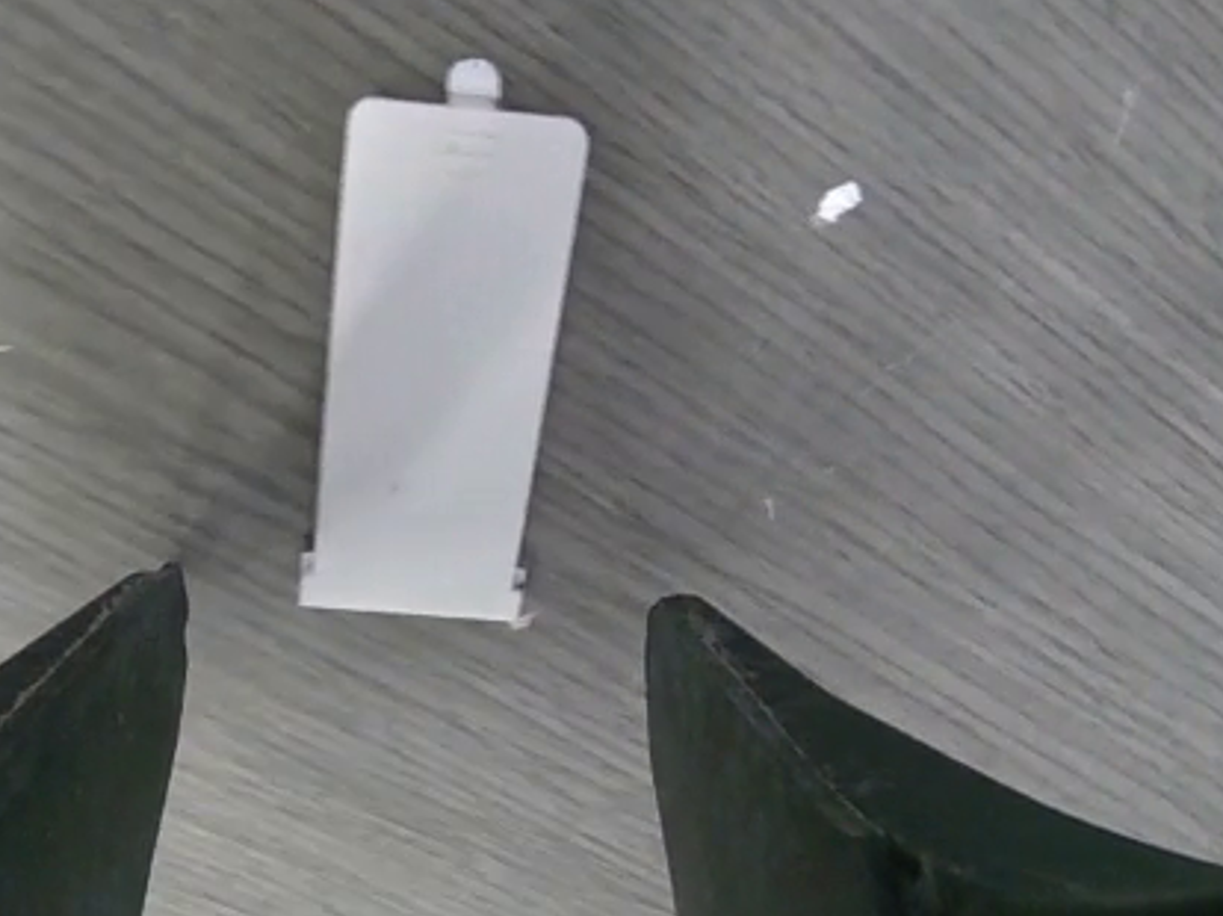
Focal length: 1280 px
1. Does the central cover have a width larger than 1 cm? True or false?
true
2. How far off is the central cover from whoever took this picture? Roughly is fine.
14 cm, roughly.
